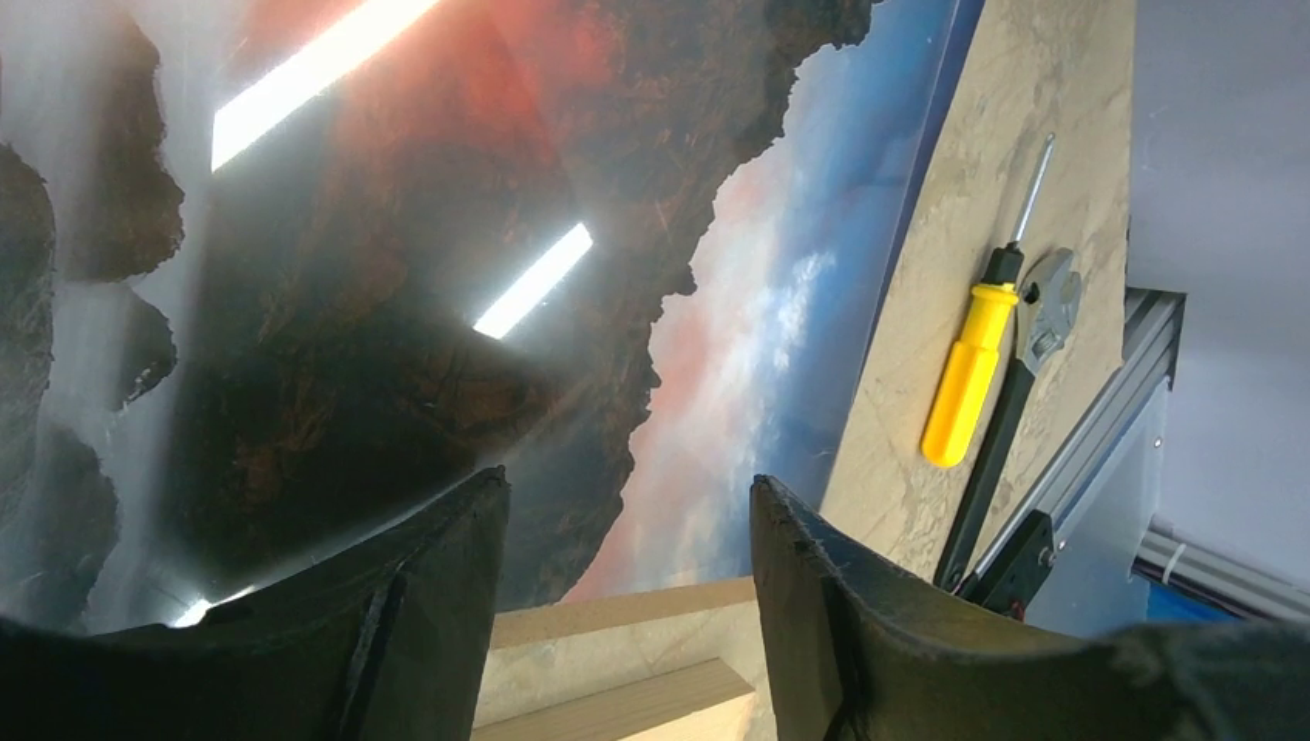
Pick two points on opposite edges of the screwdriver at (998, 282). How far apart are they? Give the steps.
Actual size ≈ 15.3 cm
Edges: (938, 465), (1048, 134)
Size in pixels = sqrt((1048 - 938)^2 + (465 - 134)^2) = 349 px
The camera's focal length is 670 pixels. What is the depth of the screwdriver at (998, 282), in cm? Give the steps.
Depth = focal length * actual size / size in pixels = 670 * 15.3 / 349 = 29.4 cm
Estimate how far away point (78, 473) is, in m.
0.111
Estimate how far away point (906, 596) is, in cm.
8.0
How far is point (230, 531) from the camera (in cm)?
12.8
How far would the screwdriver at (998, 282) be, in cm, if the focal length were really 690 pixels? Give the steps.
Depth = focal length * actual size / size in pixels = 690 * 15.3 / 349 = 30.2 cm
